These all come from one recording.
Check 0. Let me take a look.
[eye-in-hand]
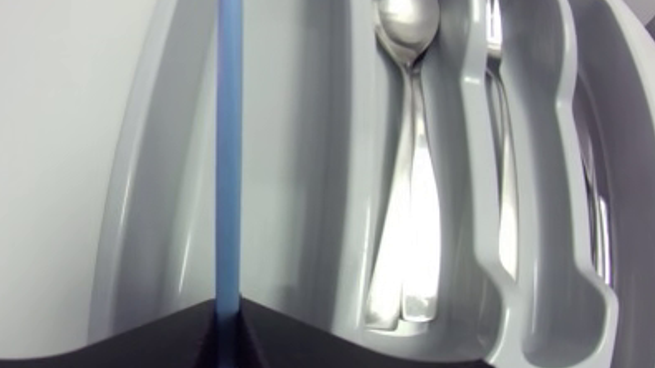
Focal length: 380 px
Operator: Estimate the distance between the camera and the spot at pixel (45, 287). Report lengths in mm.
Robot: 146
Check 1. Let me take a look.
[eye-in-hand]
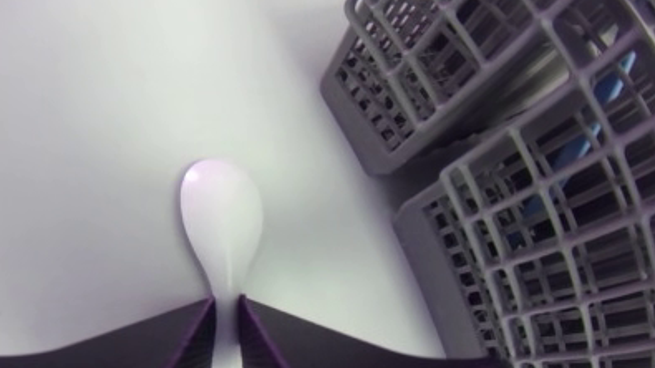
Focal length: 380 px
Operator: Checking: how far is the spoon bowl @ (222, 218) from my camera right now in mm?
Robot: 117
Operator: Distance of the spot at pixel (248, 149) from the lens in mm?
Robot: 133
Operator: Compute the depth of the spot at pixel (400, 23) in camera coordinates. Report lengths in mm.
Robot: 102
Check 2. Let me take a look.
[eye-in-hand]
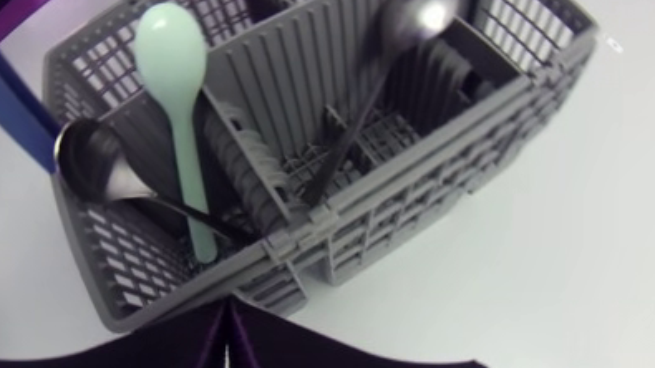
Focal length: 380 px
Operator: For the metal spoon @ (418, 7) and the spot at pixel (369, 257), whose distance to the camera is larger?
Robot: spot at pixel (369, 257)
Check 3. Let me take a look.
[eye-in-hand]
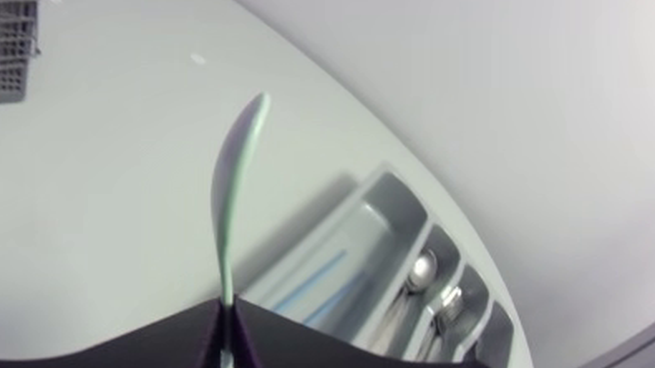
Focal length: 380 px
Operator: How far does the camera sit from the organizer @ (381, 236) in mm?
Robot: 461
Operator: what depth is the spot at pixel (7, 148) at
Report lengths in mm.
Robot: 228
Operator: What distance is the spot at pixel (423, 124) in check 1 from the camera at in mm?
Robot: 110
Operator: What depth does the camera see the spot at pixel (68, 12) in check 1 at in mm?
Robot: 127
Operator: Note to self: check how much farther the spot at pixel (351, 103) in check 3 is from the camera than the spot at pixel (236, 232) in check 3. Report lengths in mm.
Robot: 330
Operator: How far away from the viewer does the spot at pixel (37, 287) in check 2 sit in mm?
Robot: 207
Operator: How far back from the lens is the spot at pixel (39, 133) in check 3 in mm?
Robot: 256
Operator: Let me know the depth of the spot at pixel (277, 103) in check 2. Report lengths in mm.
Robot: 189
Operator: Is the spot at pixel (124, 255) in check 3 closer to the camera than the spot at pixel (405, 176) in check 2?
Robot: no
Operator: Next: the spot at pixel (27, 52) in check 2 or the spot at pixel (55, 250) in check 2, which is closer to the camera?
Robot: spot at pixel (55, 250) in check 2
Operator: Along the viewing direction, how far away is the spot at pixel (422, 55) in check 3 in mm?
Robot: 628
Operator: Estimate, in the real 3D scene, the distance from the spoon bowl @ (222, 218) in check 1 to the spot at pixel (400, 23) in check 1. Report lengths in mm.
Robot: 81
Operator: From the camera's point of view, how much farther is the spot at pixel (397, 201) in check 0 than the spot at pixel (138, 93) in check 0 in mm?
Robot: 50
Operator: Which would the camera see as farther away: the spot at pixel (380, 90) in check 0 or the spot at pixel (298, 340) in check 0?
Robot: spot at pixel (380, 90) in check 0
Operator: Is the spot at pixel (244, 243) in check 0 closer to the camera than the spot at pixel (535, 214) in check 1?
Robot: no
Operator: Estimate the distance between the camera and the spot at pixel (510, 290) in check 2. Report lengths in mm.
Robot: 195
